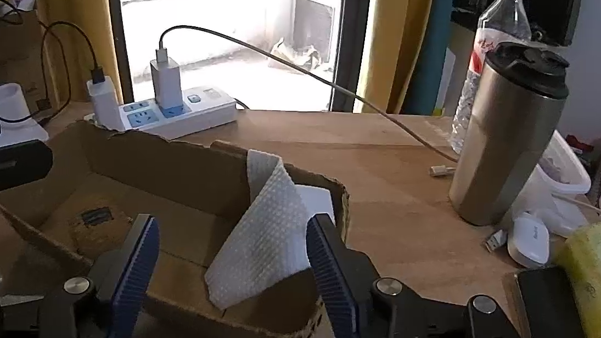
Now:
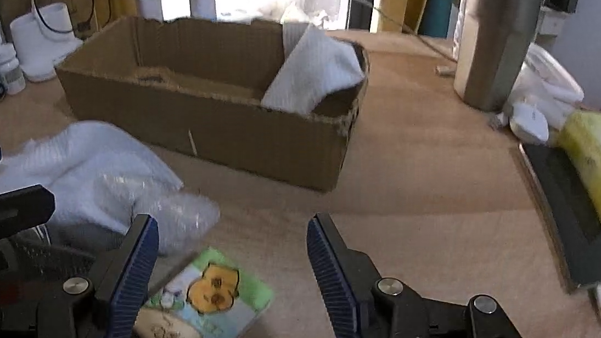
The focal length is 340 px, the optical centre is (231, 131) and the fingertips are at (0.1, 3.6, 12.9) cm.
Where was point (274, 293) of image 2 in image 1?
out of view
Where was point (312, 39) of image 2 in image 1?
[278, 192]
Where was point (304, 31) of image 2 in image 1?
[271, 171]
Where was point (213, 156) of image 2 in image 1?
[162, 320]
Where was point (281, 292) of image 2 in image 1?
out of view
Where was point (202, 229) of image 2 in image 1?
out of view
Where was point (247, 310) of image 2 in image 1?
out of view
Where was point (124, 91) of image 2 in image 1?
[63, 255]
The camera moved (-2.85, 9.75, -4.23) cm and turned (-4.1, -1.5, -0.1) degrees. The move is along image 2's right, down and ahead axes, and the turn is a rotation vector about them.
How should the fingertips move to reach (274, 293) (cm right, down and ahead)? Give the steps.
Match in image 1: out of view, so can't triangulate
Depth by eye ≈ 17.9 cm
Right of the camera ≈ 2.5 cm
Down from the camera ≈ 9.4 cm
Offset = (right, down, depth) - fingertips = (2.5, 9.4, 17.9) - (0.1, 3.6, 12.9) = (2.4, 5.8, 5.0) cm
Between the fingers? no
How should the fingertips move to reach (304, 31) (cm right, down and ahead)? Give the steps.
Match in image 1: (271, 171)
Lens distortion: small
Without the rotation = (271, 171) rotated by (4.1, 1.5, 0.1) degrees = (280, 147)
Disparity in y = 147 - 31 = 116 px
Pixels from centre = 147 - 131 = 16 px
Depth = (focal length · move down - pixels from centre · move ahead) / disparity = (340 · 9.75 - 16 · (-4.23)) / 116 = (3315 - (-67.68)) / 116 = 3382.68 / 116 = 29.2 cm
Right of the camera ≈ 6.5 cm
Down from the camera ≈ -9.1 cm
Offset = (right, down, depth) - fingertips = (6.5, -9.1, 29.2) - (0.1, 3.6, 12.9) = (6.4, -12.7, 16.3) cm
Between the fingers? no
